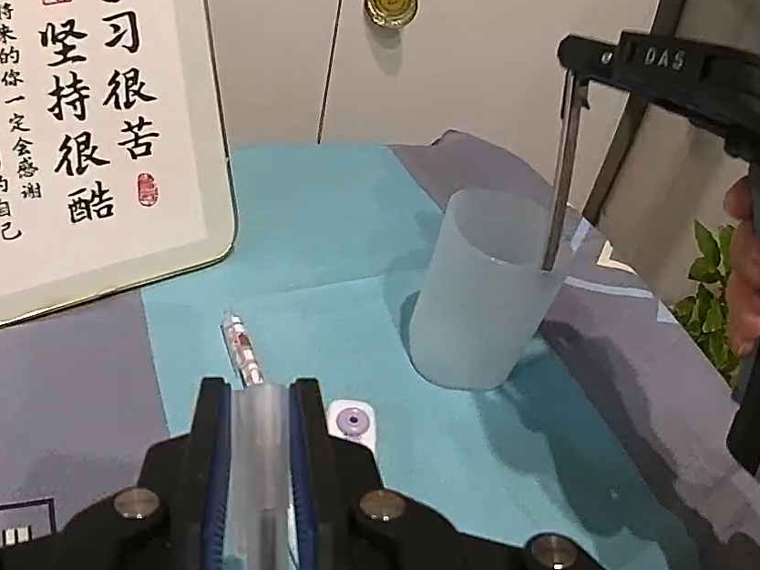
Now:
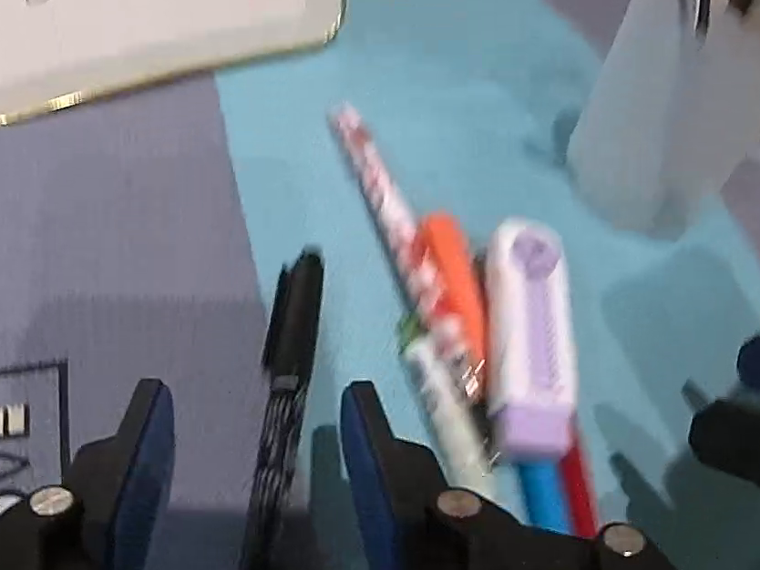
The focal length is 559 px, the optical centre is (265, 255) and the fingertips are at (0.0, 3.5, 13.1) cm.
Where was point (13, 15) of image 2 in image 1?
out of view
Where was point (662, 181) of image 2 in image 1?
[474, 353]
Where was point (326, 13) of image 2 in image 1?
[222, 238]
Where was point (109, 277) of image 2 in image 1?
[76, 444]
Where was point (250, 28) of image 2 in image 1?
[165, 255]
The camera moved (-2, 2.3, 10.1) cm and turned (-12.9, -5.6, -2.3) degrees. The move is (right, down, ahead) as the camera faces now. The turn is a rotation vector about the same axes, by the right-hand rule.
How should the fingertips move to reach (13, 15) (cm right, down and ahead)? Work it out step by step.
In image 1: out of view, so can't triangulate
Depth ≈ 19.9 cm
Right of the camera ≈ -10.4 cm
Down from the camera ≈ -9.9 cm
Offset = (right, down, depth) − fingertips = (-10.4, -9.9, 19.9) − (0.0, 3.5, 13.1) = (-10.4, -13.4, 6.8) cm
Would closing now pinch that exact spot? no
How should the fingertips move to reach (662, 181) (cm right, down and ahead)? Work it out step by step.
In image 1: (474, 353)
Lens distortion: too large to triangulate
Depth ≈ 18.3 cm
Right of the camera ≈ 16.1 cm
Down from the camera ≈ -3.0 cm
Offset = (right, down, depth) − fingertips = (16.1, -3.0, 18.3) − (0.0, 3.5, 13.1) = (16.1, -6.5, 5.2) cm
Would closing now pinch that exact spot? no
